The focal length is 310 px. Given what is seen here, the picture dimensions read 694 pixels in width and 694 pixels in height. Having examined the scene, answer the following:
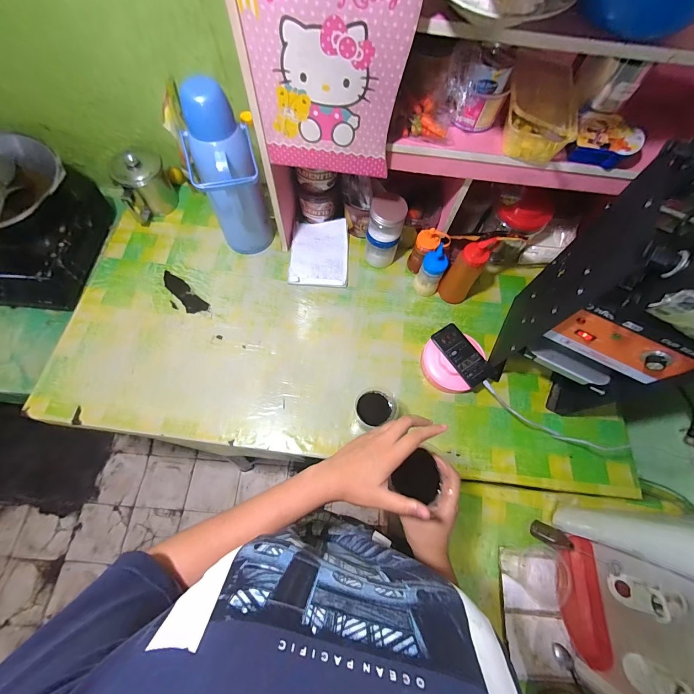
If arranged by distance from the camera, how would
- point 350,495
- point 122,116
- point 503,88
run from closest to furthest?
point 350,495 < point 503,88 < point 122,116

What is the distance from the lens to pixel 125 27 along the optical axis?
720mm

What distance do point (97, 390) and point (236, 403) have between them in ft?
1.089

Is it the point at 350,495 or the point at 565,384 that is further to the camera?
the point at 565,384

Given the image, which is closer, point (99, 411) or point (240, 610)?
point (240, 610)

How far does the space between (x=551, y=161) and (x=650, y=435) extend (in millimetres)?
704

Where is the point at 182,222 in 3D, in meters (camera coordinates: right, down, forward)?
(-0.496, -0.375, 0.940)

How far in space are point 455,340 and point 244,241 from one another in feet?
2.022

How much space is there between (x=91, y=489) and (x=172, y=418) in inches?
41.46

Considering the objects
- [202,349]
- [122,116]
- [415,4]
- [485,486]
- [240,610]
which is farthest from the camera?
[122,116]

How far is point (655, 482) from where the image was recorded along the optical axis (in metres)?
0.772

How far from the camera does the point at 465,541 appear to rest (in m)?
0.661

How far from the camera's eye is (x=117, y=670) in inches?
6.77

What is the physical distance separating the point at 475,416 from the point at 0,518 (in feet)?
6.374

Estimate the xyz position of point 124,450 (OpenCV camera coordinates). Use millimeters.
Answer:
(-1004, 470, 1411)

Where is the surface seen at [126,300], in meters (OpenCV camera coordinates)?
(-0.592, -0.125, 0.838)

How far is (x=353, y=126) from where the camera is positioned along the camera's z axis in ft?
1.820

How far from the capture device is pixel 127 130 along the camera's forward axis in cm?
93.3

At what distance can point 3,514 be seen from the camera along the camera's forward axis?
132.4 centimetres

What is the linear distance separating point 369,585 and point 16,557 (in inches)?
71.59

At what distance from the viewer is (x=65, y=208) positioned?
0.829 meters

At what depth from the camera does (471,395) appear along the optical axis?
76.2cm

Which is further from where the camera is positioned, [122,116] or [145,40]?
[122,116]
